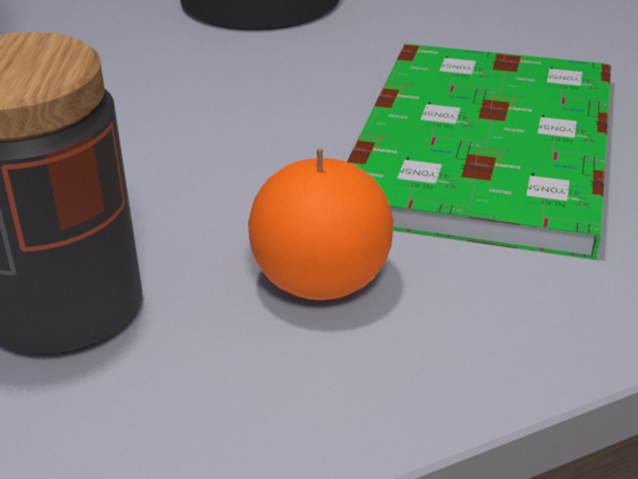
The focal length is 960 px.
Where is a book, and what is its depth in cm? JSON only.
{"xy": [491, 148], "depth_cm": 49.6}
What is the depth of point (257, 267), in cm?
43.9
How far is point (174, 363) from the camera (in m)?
0.387
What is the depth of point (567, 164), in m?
0.482
